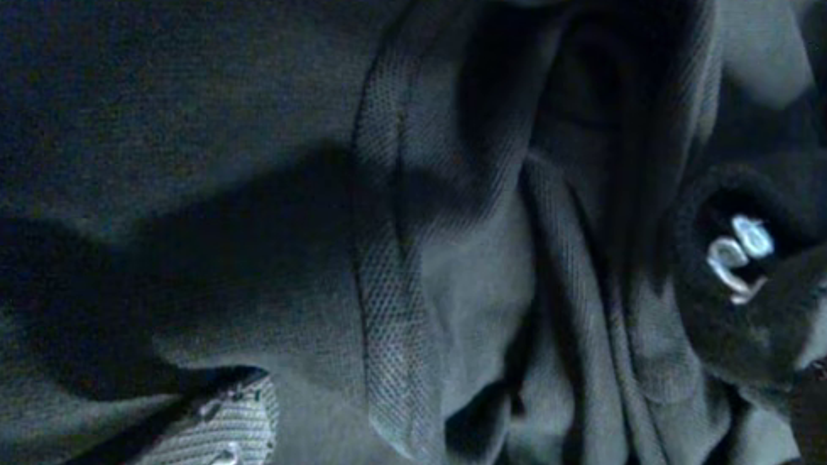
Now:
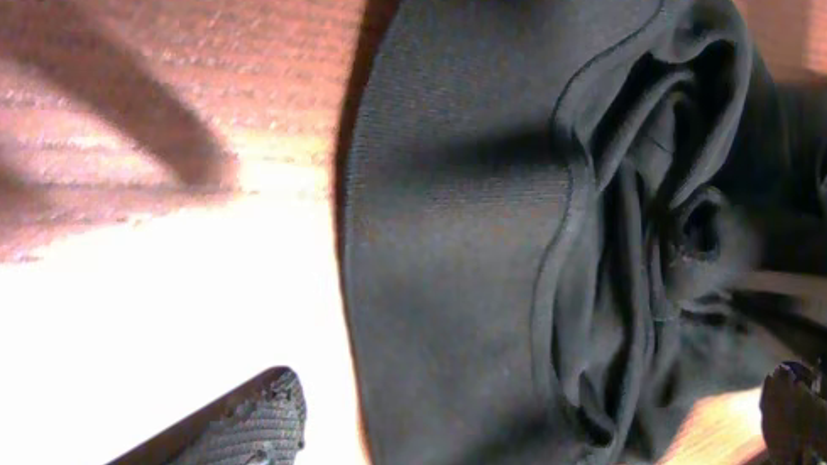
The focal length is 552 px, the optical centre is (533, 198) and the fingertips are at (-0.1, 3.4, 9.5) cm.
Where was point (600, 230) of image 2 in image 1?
[518, 258]
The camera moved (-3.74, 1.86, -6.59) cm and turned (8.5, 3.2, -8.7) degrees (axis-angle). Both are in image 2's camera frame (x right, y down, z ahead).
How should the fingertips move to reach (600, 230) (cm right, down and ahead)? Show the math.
Same point in image 1: (518, 258)
Lens distortion: small
Without the rotation = (518, 258) rotated by (-8.5, -3.2, 8.7) degrees = (471, 337)
Disparity in x = 471 − 600 = -129 px
Pixels from centre = 471 − 533 = -62 px
Depth = (focal length × move right − pixels from centre × move ahead) ÷ disparity = (552 × (-3.74) − (-62) × (-6.59)) ÷ (-129) = (-2064.48 − 408.58) ÷ (-129) = -2473.06 ÷ (-129) = 19.2 cm
Right of the camera = (x − centre x) × depth ÷ focal length = (600 − 533) × 19.2 ÷ 552 = 2.3 cm
Down from the camera = (y − centre y) × depth ÷ focal length = (230 − 198) × 19.2 ÷ 552 = 1.1 cm
Offset = (right, down, depth) − fingertips = (2.3, 1.1, 19.2) − (-0.1, 3.4, 9.5) = (2.4, -2.3, 9.7) cm
Would the fingertips close on that exact spot? no
